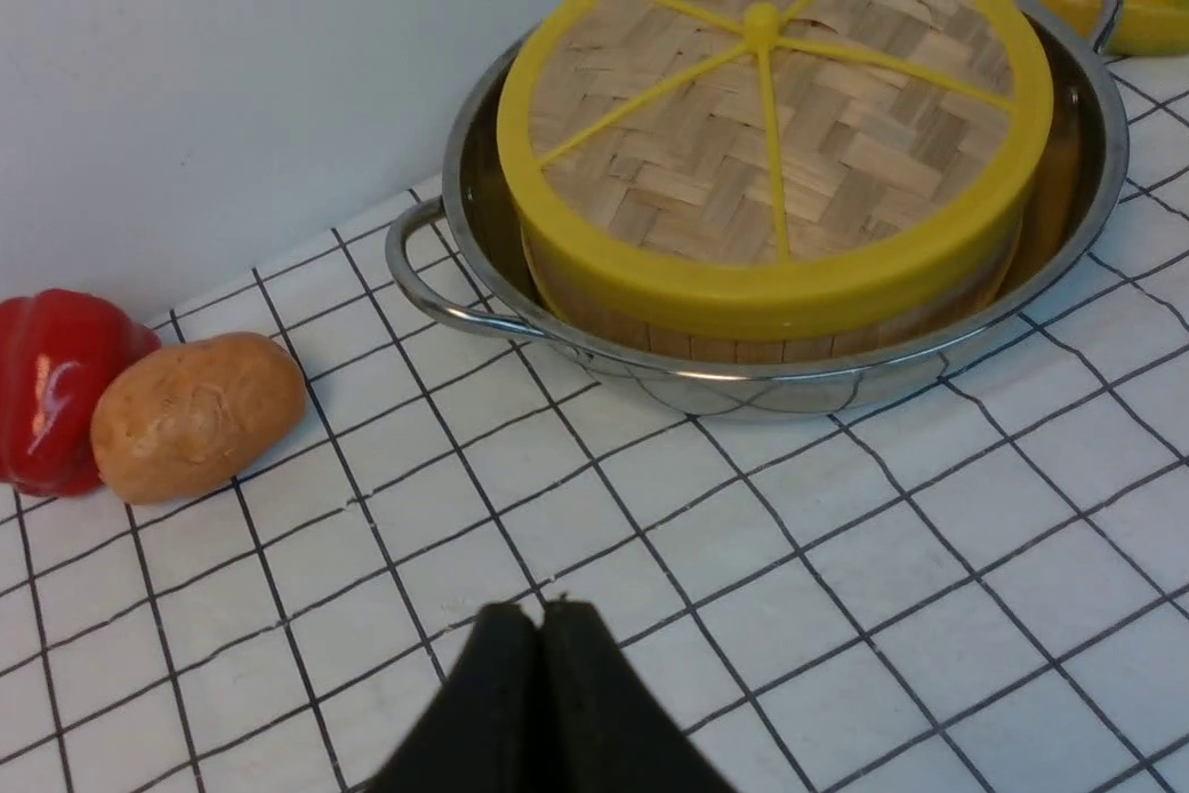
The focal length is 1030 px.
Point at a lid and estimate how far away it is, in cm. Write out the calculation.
Position in the image: (745, 230)
Edge pixels: (504, 168), (1034, 168)
Apparent span = 1034 - 504 = 530 px
Physical span ≈ 20.2 cm
Depth = focal length × physical span / apparent span = 1030 × 20.2 / 530 = 39.3 cm
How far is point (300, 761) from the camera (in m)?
0.381
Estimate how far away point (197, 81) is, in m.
0.464
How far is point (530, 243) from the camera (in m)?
0.438
